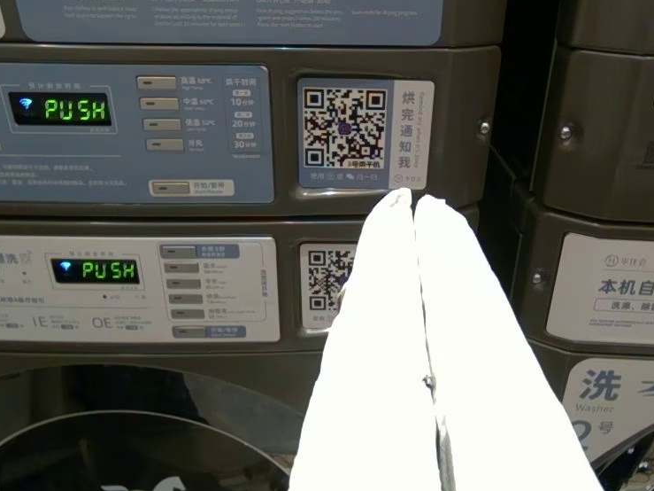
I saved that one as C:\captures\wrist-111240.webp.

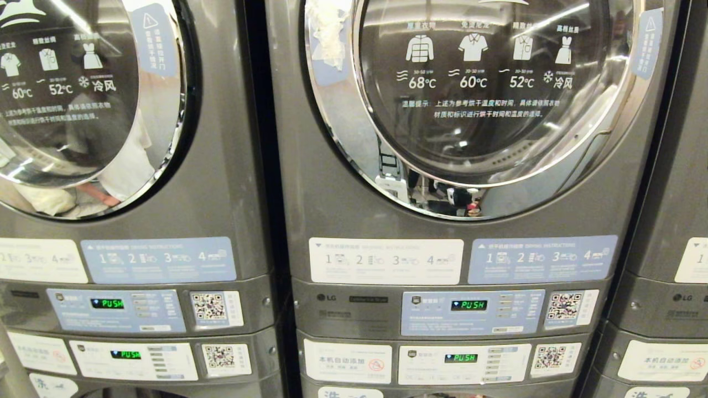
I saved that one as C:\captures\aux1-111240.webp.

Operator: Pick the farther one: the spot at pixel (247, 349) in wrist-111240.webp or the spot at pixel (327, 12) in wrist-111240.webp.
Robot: The spot at pixel (247, 349) in wrist-111240.webp, it's more distant.
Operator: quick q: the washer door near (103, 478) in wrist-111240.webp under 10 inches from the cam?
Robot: no
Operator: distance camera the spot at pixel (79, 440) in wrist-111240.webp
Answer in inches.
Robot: 24.2 inches, roughly.
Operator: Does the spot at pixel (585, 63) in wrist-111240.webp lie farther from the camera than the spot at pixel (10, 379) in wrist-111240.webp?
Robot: no
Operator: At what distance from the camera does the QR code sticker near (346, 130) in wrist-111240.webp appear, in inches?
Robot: Around 17.4 inches.
